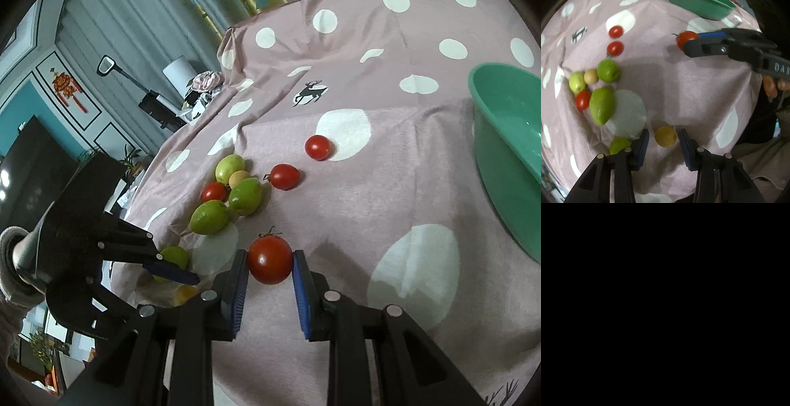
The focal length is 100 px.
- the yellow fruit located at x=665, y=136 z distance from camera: 10 centimeters
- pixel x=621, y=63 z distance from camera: 13 centimeters
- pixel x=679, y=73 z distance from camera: 13 centimeters
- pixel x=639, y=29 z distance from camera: 14 centimeters
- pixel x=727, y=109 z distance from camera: 12 centimeters
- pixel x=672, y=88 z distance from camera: 13 centimeters
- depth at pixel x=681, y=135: 11 centimeters
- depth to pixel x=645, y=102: 13 centimeters
